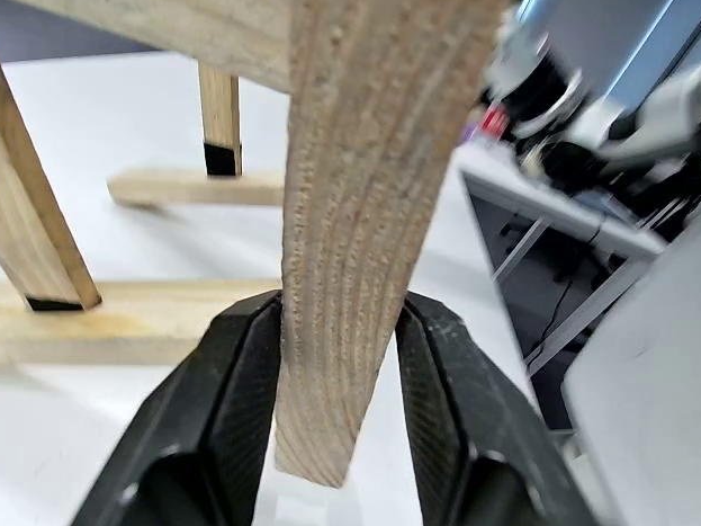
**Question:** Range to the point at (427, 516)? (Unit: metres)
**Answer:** Roughly 0.06 metres from the viewpoint.

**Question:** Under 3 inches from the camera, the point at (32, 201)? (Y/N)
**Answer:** N

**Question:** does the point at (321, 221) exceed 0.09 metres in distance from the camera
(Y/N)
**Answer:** N

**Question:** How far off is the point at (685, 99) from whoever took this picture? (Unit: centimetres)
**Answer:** It's about 25 centimetres away.

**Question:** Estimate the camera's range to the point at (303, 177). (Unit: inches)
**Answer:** 3 inches or so.

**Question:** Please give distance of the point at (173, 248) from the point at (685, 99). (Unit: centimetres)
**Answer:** Somewhere around 40 centimetres.

